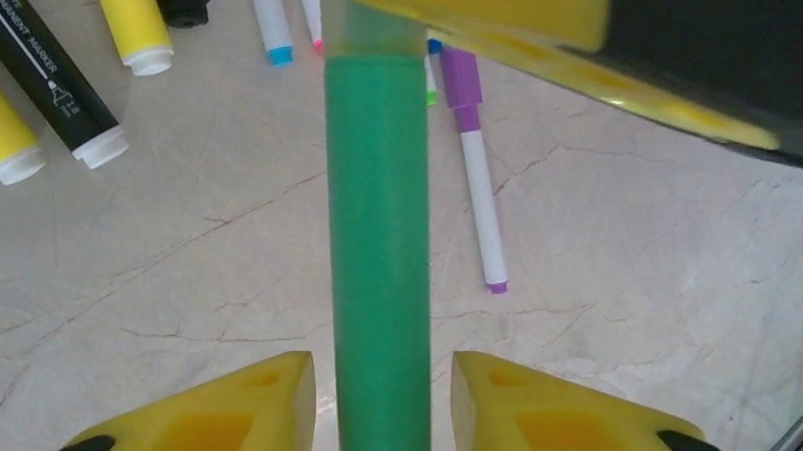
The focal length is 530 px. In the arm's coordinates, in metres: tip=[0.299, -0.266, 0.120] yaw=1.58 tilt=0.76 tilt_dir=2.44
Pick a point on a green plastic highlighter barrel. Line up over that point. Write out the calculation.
Green plastic highlighter barrel: at (378, 287)
Where the gripper would land: (383, 380)
Offset right in the picture ~ -0.008 m
Offset up in the picture ~ 0.017 m
Picture right, in the arm's axes = (cos(yaw), sin(yaw)) = (cos(1.58), sin(1.58)) = (-0.009, 1.000)
Picture up, in the arm's axes = (-sin(yaw), cos(yaw)) = (-1.000, -0.009)
Move = offset right * picture right + offset up * picture up = -0.008 * (-0.009, 1.000) + 0.017 * (-1.000, -0.009) = (-0.017, -0.008) m
Target = tip + move = (0.299, -0.266) + (-0.017, -0.008) = (0.282, -0.274) m
Distance to move = sqrt((-0.017)**2 + (-0.008)**2) = 0.019 m
Lined up to begin with (within 0.02 m)? 0.019 < 0.02, so yes
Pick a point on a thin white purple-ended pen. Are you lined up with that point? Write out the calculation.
Thin white purple-ended pen: at (478, 194)
Where the gripper would land: (383, 380)
Offset right in the picture ~ 0.106 m
Offset up in the picture ~ 0.042 m
Picture right, in the arm's axes = (cos(yaw), sin(yaw)) = (cos(1.58), sin(1.58)) = (-0.009, 1.000)
Picture up, in the arm's axes = (-sin(yaw), cos(yaw)) = (-1.000, -0.009)
Move = offset right * picture right + offset up * picture up = 0.106 * (-0.009, 1.000) + 0.042 * (-1.000, -0.009) = (-0.043, 0.106) m
Target = tip + move = (0.299, -0.266) + (-0.043, 0.106) = (0.256, -0.160) m
Distance to move = sqrt((-0.043)**2 + 0.106**2) = 0.114 m
Lined up (within 0.02 m)? 0.114 >= 0.02, so no
